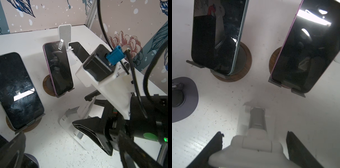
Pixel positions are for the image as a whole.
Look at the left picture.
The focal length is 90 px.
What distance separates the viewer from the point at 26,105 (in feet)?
0.630

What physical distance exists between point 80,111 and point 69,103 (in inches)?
4.64

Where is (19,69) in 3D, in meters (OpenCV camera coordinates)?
(-0.142, -0.030, 0.187)

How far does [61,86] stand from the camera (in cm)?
28.7

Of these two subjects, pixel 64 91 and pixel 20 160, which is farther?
pixel 64 91

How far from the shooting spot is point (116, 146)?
0.470ft

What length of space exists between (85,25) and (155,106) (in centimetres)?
79.9

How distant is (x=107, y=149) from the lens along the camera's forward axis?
148 millimetres

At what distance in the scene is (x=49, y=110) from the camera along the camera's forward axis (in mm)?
280

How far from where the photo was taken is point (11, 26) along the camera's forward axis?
1.359 ft

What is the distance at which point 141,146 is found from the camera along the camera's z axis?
334 mm

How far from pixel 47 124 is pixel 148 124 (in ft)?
0.758

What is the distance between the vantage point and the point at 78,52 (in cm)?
48.9

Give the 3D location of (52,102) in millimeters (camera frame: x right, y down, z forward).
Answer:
(-104, 55, 299)

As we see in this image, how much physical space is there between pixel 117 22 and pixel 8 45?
2.103 ft

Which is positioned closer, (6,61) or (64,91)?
(6,61)

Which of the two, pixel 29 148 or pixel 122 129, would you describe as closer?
pixel 122 129
